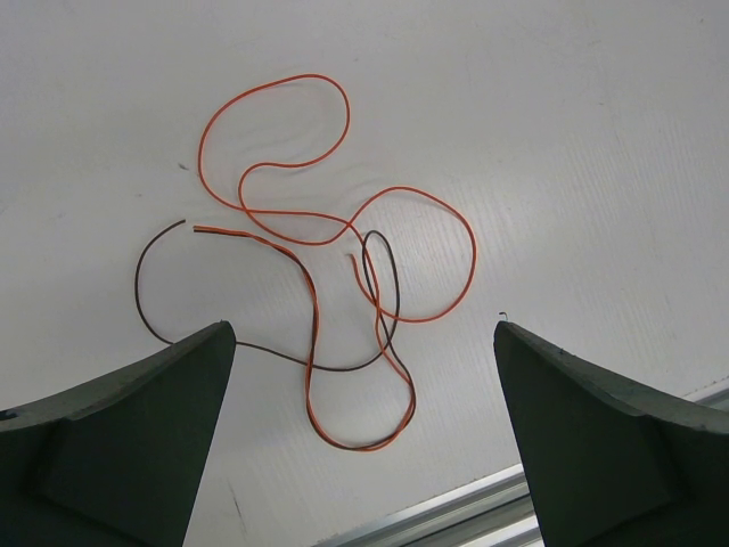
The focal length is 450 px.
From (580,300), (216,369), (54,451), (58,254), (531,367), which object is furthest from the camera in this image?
(580,300)

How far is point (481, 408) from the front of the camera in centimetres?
31.3

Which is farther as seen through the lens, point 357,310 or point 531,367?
point 357,310

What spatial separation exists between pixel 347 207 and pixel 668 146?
0.239 metres

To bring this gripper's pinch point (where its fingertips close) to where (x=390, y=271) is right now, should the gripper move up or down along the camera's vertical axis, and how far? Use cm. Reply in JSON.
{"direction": "up", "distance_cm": 2.8}

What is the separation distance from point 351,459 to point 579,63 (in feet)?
1.055

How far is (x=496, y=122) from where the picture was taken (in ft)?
0.990

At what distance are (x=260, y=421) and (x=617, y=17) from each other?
0.377 meters

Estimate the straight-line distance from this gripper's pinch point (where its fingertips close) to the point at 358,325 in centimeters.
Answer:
15.5

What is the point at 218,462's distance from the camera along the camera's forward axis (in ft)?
0.992

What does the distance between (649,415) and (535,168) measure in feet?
0.888

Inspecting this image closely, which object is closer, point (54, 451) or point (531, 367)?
point (54, 451)

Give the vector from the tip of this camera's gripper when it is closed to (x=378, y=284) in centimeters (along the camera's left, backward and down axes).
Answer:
(-2.1, -15.4, -1.9)

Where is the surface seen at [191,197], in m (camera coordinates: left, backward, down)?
(0.105, -0.293, -0.059)

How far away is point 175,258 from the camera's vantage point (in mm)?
294

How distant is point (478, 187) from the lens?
304mm

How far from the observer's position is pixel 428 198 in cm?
30.2

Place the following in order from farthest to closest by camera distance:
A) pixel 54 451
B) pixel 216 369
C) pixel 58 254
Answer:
pixel 58 254 > pixel 216 369 > pixel 54 451

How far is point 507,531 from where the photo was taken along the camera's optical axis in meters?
0.320

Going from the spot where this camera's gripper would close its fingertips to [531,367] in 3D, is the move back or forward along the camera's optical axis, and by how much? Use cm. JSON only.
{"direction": "back", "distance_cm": 3.5}

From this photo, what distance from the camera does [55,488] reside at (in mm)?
67

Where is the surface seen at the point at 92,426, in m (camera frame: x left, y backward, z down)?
(0.043, -0.075, 0.023)

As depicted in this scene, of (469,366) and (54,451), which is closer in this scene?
(54,451)

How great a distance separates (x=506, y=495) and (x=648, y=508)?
291mm

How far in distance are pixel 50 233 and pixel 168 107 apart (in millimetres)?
111

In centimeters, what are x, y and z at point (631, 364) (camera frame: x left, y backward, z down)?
(-20.9, -31.9, 5.6)

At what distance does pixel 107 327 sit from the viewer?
29.3 cm
